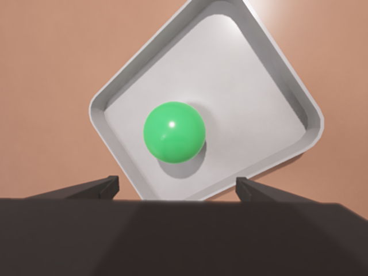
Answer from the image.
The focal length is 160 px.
Compare the depth of the surface at (x=264, y=2) and the ball at pixel (x=174, y=132); which is closer to the camera?
ball at pixel (x=174, y=132)
How far away does the tray at pixel (x=224, y=89) sit from the point where this was shot, in mm? Just the number.
180
How far is the surface at (x=155, y=120) from where the picture was taken, in mm? Just the number.
143
Taking 100 millimetres as the threshold, is the surface at (x=279, y=149) beyond it from the camera?
yep
Check which of the surface at (x=138, y=172) and the surface at (x=255, y=172) is farther from the camera.
surface at (x=138, y=172)
